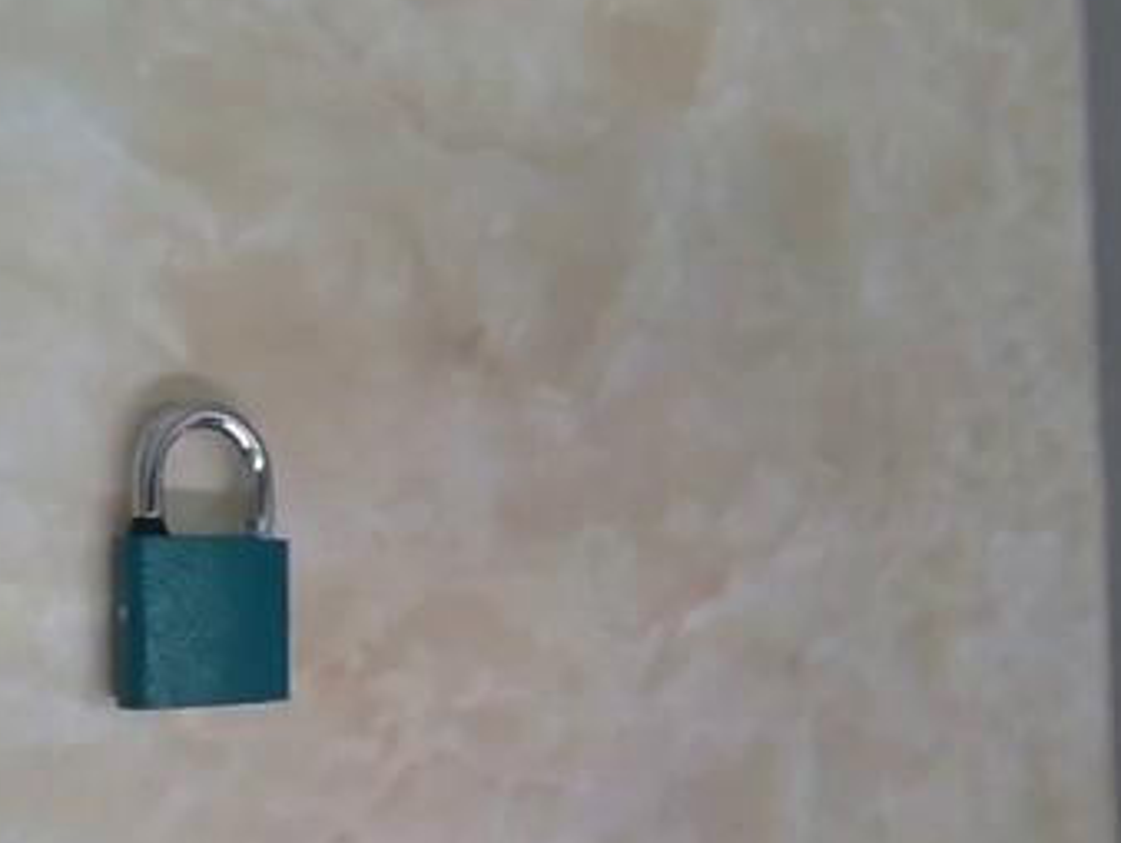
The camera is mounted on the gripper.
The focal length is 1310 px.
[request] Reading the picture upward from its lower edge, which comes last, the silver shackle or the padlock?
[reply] the silver shackle
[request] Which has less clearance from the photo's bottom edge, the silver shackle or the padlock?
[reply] the padlock
